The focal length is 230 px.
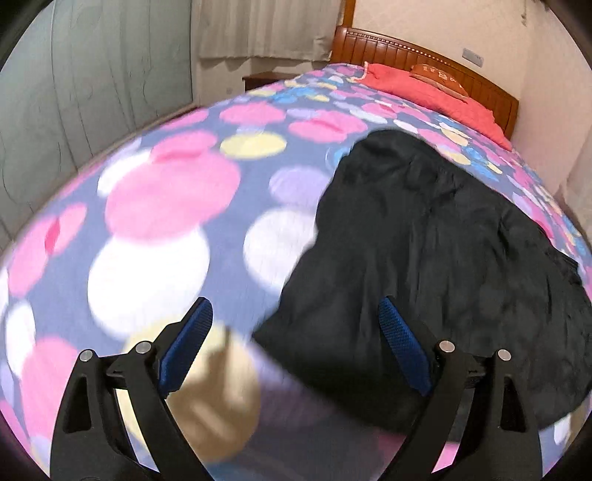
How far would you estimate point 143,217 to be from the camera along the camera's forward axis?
19.5cm

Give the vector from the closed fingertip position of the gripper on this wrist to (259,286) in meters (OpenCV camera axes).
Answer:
(-0.028, 0.000, 0.035)

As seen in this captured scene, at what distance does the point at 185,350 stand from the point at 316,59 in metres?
1.803

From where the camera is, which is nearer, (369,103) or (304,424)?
(304,424)

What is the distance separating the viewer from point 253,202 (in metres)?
0.226

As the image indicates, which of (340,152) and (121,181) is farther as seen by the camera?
(340,152)

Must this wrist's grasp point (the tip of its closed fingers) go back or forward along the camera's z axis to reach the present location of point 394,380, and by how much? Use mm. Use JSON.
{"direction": "back", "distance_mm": 32}

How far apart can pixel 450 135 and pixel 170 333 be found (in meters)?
0.835

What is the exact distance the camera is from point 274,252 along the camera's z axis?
189 mm

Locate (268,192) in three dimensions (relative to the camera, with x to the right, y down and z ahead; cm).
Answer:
(-3.0, -5.0, 23.9)

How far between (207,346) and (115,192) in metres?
0.232

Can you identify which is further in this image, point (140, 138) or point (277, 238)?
point (140, 138)

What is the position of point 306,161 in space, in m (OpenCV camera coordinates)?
(0.013, -0.106, 0.298)

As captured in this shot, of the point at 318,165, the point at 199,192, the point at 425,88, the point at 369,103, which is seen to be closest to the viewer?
the point at 199,192

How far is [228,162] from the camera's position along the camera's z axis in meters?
0.277

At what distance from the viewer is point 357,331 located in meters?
0.117

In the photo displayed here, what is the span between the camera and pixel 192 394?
0.351 ft

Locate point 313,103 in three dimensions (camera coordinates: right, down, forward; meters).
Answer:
(0.046, -0.369, 0.539)

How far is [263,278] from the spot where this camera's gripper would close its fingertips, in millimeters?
48

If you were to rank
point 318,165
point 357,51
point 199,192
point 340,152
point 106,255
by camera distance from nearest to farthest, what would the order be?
1. point 106,255
2. point 199,192
3. point 318,165
4. point 340,152
5. point 357,51

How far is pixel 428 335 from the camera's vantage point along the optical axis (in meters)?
0.073

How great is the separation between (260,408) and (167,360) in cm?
8.0

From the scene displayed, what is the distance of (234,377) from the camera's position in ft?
0.392

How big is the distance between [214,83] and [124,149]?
194.4 cm

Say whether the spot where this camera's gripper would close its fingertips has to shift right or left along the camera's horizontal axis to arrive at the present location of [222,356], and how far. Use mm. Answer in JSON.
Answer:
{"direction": "left", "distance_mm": 47}

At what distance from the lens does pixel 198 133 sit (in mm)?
341

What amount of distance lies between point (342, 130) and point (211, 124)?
255mm
